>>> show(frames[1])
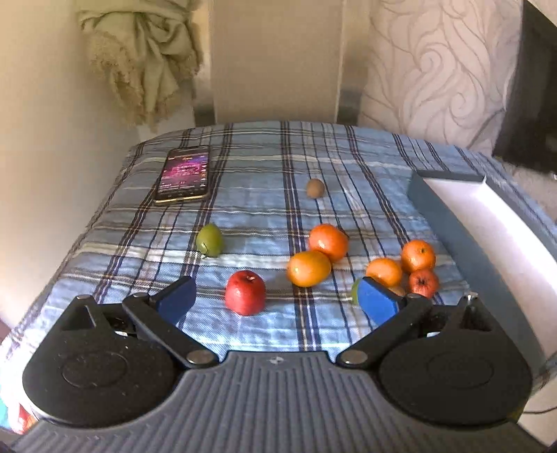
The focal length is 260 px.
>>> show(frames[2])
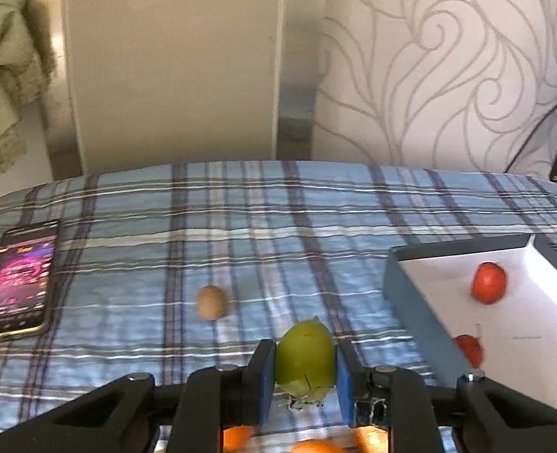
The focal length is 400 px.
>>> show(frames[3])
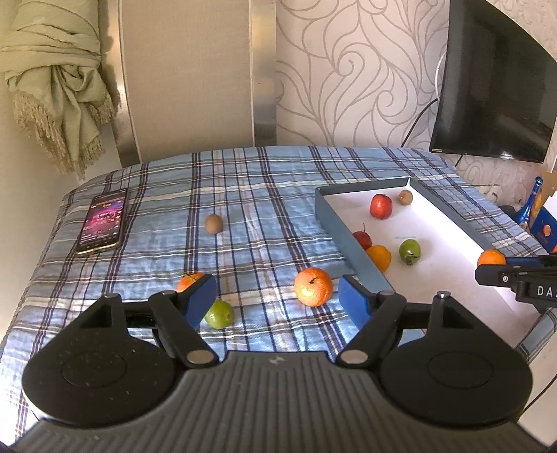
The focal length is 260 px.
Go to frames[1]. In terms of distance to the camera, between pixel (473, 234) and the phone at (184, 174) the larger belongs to the phone at (184, 174).
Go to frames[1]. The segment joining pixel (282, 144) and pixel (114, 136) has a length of thirty-eight centimetres.
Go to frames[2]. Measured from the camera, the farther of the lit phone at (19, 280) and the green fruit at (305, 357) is the lit phone.
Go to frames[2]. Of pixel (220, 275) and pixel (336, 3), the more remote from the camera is pixel (336, 3).
